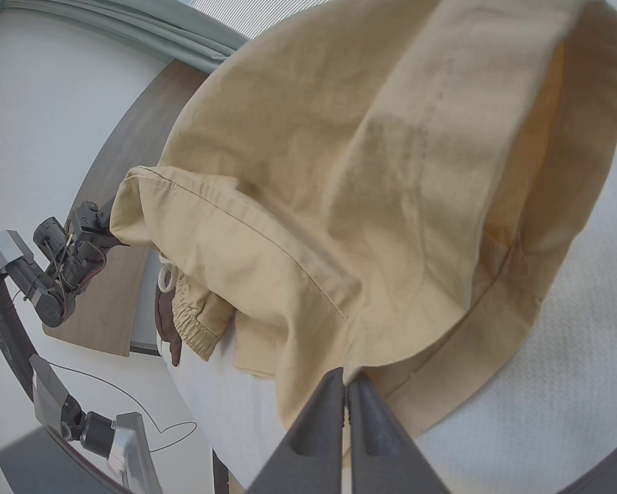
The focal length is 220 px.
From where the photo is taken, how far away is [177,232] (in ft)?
0.635

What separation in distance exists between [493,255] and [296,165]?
0.121m

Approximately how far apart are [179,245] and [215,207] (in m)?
0.062

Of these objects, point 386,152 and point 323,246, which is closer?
point 386,152

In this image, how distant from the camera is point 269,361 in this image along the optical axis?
0.163m

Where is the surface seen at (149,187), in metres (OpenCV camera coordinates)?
(-0.178, -0.066, 0.215)

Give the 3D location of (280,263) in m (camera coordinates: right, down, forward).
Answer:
(-0.015, 0.008, 0.114)

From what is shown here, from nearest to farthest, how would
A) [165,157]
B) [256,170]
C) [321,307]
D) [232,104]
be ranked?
[321,307], [232,104], [256,170], [165,157]

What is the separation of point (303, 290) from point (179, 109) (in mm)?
1335

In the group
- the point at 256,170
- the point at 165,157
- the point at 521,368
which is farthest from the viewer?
the point at 165,157

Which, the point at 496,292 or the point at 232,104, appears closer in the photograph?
the point at 496,292

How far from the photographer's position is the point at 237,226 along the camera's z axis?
0.463 feet

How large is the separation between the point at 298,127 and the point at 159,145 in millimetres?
1144

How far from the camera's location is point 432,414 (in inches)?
2.66

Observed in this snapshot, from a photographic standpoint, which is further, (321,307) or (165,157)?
(165,157)

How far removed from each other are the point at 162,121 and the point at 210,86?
3.750 feet

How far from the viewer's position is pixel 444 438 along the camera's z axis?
59 mm

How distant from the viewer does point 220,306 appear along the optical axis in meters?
0.220

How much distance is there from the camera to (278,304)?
0.355 feet

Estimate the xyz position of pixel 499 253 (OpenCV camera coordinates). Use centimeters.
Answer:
(7.3, 0.2, 6.4)

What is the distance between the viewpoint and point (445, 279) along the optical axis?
0.063 meters

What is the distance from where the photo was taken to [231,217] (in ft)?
0.484

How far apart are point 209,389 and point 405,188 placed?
32.5cm
